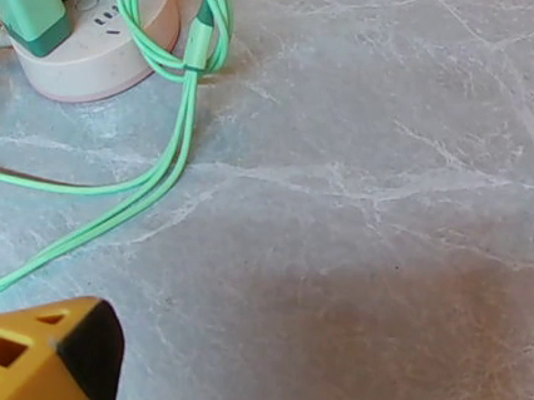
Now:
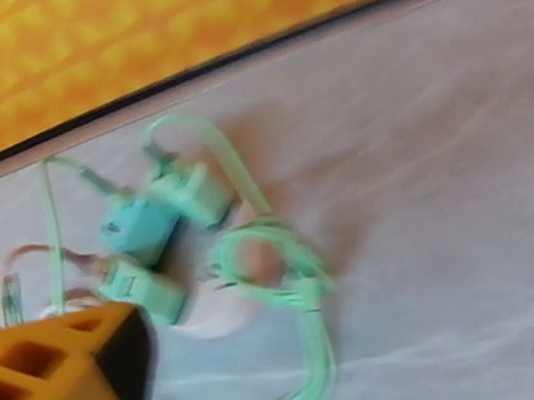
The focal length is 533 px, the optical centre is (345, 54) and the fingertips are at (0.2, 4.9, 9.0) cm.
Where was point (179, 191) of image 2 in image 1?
out of view
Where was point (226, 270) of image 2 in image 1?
[124, 7]
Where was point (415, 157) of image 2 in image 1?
[354, 3]
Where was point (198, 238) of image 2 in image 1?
out of view
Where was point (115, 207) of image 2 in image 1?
out of view
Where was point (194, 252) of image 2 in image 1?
out of view
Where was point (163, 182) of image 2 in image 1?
out of view
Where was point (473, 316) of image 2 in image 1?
[369, 157]
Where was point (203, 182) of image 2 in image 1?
out of view
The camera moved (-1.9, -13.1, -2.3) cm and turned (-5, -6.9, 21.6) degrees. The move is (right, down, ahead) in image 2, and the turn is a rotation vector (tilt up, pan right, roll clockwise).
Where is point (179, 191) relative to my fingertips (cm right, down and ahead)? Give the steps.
In image 1: out of view, so can't triangulate
Estimated depth ~ 28.5 cm
Right of the camera ~ -9.4 cm
Down from the camera ~ 7.8 cm
Offset = (right, down, depth) - fingertips = (-9.4, 7.8, 28.5) - (0.2, 4.9, 9.0) = (-9.6, 2.9, 19.5) cm
Would the fingertips close on that exact spot? no
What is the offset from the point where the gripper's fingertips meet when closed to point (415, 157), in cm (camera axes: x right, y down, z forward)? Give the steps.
In image 1: (354, 3)
Lens distortion: small
Without the rotation = (354, 3) rotated by (5, 6.9, -21.6) degrees = (389, -56)
Parallax in y = -56 - 157 = -213 px
Pixels from centre = -56 - 54 = -110 px
Depth = (focal length * move down - pixels from centre * move ahead) / parallax = (533 * (-13.1) - (-110) * (-2.3)) / (-213) = (-6982.3 - 253) / (-213) = -7235.3 / (-213) = 34.0 cm
Right of the camera ~ 4.6 cm
Down from the camera ~ 6.7 cm
Offset = (right, down, depth) - fingertips = (4.6, 6.7, 34.0) - (0.2, 4.9, 9.0) = (4.4, 1.8, 25.0) cm
Would the fingertips close on that exact spot? no
